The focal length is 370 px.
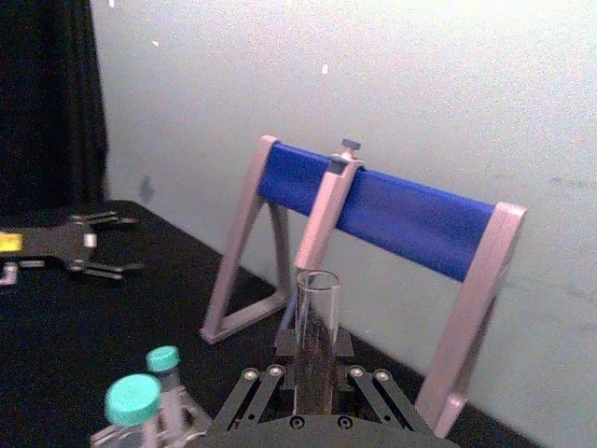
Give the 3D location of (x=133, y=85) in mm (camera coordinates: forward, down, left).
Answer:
(824, -314, 367)

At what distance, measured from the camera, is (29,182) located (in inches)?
35.60

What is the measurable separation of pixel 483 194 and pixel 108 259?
24.00 inches

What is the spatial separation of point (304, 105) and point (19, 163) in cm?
76.2

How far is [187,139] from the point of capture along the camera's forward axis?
738 mm

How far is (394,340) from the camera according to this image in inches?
20.26

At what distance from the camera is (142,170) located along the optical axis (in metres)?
0.880

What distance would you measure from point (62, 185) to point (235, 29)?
67.5cm

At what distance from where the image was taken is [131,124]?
2.838 feet

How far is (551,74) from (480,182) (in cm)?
11.8

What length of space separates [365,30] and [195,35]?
35.1cm

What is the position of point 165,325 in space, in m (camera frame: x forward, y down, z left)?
(0.515, 0.142, 0.184)

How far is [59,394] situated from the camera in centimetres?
38.9

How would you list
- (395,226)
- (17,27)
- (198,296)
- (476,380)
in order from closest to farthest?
(395,226)
(476,380)
(198,296)
(17,27)

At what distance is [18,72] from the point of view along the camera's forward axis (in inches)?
32.29

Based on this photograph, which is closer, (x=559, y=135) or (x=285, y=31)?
(x=559, y=135)

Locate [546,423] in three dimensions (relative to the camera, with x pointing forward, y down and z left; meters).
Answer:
(0.403, 0.220, -0.277)

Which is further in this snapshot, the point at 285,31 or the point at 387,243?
the point at 285,31

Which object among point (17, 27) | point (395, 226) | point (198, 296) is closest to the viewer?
point (395, 226)

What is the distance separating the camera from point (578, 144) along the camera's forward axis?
0.338 meters

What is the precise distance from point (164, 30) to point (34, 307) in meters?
0.544

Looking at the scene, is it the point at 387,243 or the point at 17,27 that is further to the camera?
the point at 17,27

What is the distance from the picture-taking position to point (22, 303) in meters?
0.518
